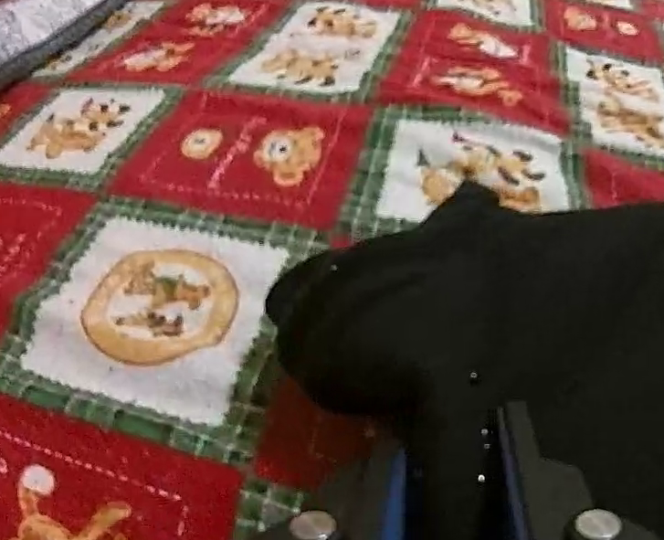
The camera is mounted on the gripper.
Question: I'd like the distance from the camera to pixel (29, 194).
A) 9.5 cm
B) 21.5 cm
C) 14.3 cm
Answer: B

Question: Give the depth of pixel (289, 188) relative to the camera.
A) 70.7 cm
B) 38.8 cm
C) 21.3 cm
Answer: C

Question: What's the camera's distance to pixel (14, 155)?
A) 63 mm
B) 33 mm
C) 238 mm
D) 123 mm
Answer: C

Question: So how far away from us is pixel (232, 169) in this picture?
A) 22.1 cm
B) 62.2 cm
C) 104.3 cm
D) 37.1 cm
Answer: A

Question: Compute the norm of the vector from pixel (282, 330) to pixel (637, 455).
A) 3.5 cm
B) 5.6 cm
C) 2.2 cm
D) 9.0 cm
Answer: D

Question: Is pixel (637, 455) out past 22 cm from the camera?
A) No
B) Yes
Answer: A

